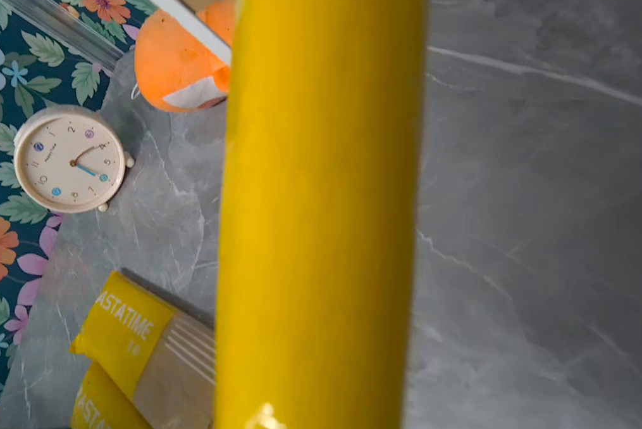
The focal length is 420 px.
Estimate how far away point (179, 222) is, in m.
0.45
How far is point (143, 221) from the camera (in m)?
0.50
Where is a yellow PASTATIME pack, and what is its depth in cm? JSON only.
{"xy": [130, 317], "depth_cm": 40.4}
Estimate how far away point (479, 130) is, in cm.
26.0
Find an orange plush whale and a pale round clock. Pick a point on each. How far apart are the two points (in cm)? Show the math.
Orange plush whale: at (181, 71), depth ≈ 40.9 cm
Pale round clock: at (71, 158), depth ≈ 53.3 cm
Difference in the image plane ≈ 17.9 cm
Depth difference = 53.3 - 40.9 = 12.4 cm
Straight-line distance = √(difference in the image plane² + depth difference²) = √(17.9² + 12.4²) = 21.8 cm
